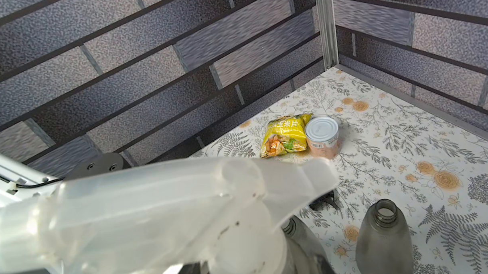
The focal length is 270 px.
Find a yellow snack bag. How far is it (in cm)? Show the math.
Location: (284, 138)
Endpoints: (282, 117), (288, 152)
Apparent size = √((288 − 282)² + (152 − 117)²) = 36 px
Actual size ≈ 9.1 cm
Depth = focal length × actual size / apparent size = 270 × 9.1 / 36 = 68.2 cm
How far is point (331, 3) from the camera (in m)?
0.80
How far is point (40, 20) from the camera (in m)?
0.53
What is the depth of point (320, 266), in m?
0.09
